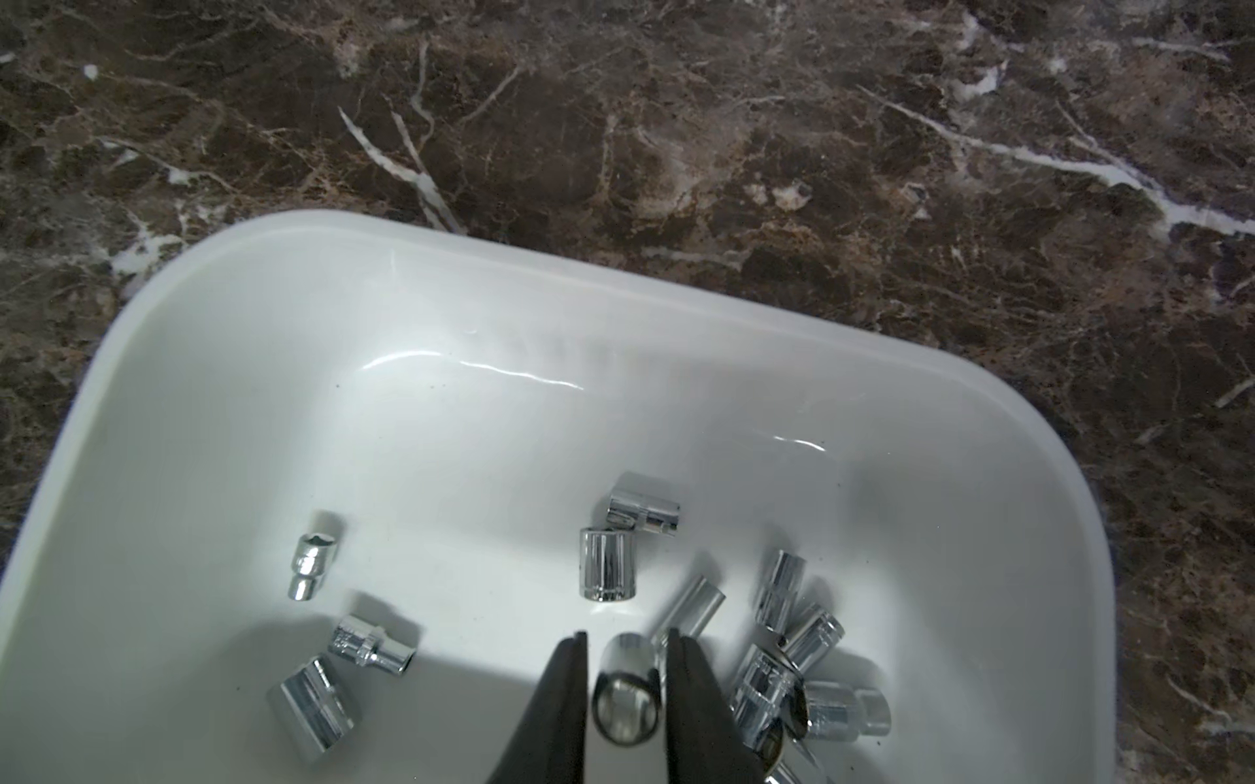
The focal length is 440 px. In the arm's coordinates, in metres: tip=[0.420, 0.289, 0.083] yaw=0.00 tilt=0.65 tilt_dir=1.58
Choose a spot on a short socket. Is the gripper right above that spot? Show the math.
Short socket: pixel (608, 548)
Where the gripper would land: (624, 651)
Error right in the image ~ -0.006 m
Error up in the image ~ 0.013 m
Image right, in the arm's axes = (cos(yaw), sin(yaw)) = (cos(0.00), sin(0.00)) = (1.000, 0.000)
Image up, in the arm's axes = (-sin(yaw), cos(yaw)) = (0.000, 1.000)
Move = error right * image right + error up * image up = -0.006 * (1.000, 0.000) + 0.013 * (0.000, 1.000) = (-0.006, 0.013) m
Target = tip + move = (0.420, 0.289) + (-0.006, 0.013) = (0.414, 0.302) m
Distance to move = sqrt((-0.006)**2 + 0.013**2) = 0.014 m
Lined up (within 0.02 m)? 0.014 < 0.02, so yes
